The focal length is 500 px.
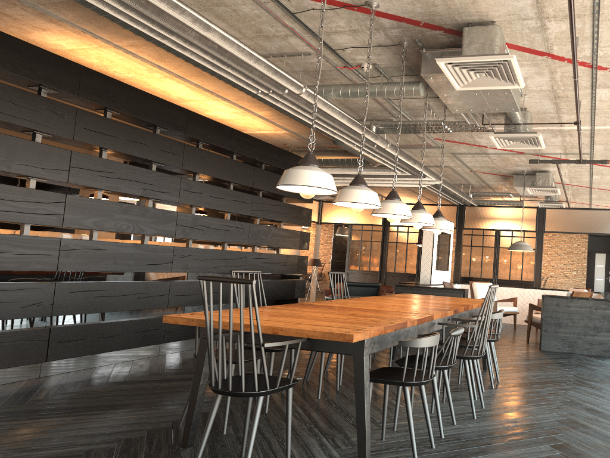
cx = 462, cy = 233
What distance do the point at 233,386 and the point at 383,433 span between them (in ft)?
3.51

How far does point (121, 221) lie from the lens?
4849 mm

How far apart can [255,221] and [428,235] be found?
3210 mm

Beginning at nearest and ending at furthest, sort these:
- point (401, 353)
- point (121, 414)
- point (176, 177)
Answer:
1. point (121, 414)
2. point (176, 177)
3. point (401, 353)

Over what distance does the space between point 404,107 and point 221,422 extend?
161 inches

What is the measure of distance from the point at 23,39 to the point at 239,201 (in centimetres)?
260

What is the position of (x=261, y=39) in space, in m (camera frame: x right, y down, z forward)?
(-1.82, -1.76, 4.48)

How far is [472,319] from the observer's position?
4430mm

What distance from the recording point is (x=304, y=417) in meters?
3.61

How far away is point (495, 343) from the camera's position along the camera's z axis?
25.7ft

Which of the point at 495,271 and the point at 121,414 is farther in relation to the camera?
the point at 495,271

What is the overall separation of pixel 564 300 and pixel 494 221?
4899 millimetres

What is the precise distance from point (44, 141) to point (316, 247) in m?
6.36

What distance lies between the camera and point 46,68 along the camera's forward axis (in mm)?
4126

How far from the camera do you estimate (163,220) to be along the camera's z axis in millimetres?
5328

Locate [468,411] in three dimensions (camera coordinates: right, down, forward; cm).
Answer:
(6, 143, 401)

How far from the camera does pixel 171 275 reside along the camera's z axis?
5531 millimetres

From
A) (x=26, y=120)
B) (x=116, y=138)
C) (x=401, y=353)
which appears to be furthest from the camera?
(x=401, y=353)

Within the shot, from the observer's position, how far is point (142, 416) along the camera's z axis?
3.41 metres

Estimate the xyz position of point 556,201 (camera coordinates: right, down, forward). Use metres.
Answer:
(2.09, -0.73, 11.04)

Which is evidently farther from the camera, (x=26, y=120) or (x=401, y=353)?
(x=401, y=353)

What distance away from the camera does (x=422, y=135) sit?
7.42 m

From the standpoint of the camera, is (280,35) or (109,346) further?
(109,346)
